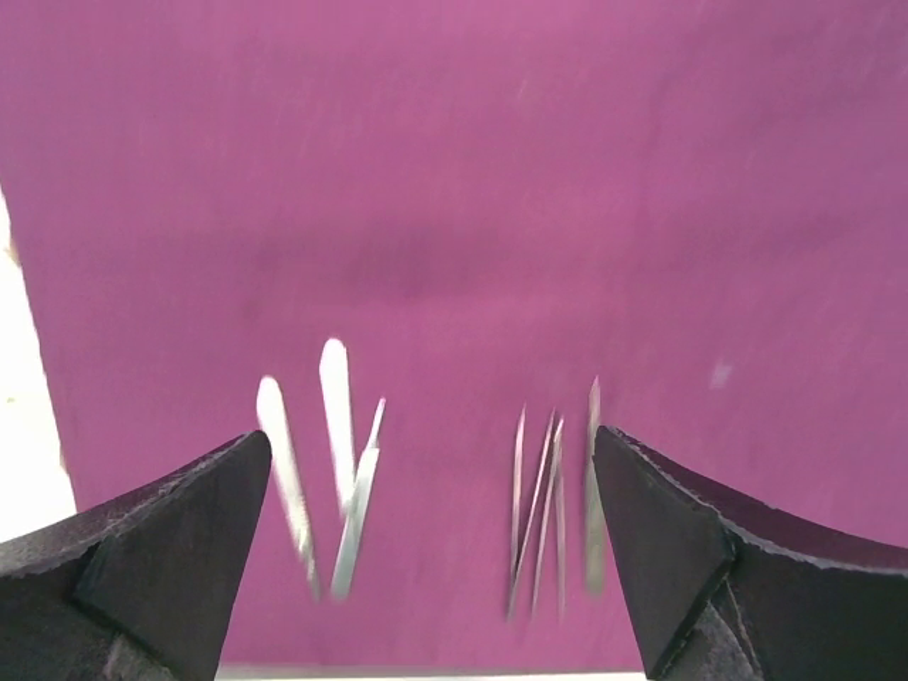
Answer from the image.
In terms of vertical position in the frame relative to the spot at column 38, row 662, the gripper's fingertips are further up.
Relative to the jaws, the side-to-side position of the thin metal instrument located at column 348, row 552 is 2.3 in left.
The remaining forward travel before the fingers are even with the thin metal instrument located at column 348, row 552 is 1.7 in.
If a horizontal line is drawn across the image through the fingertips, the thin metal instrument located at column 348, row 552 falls below it.
